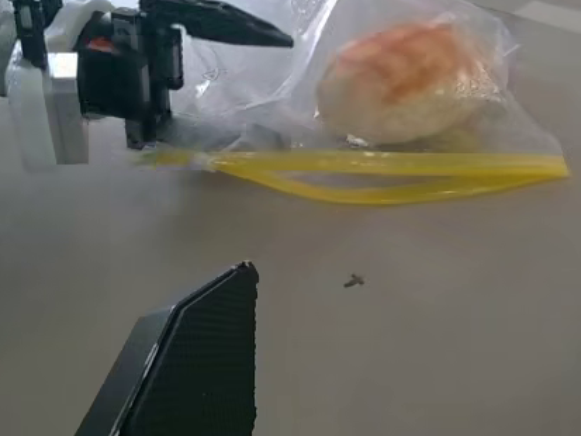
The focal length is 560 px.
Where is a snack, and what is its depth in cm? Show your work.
Pixel: (398, 86)
Edges: (318, 112), (482, 58)
Apparent span = √((482 − 318)² + (112 − 58)²) = 173 px
Real span ≈ 9.1 cm
Distance from the camera = focal length × real span / apparent span = 560 × 9.1 / 173 = 29.5 cm
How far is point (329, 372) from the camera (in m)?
0.18
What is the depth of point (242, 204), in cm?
25.3
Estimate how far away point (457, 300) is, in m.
0.20
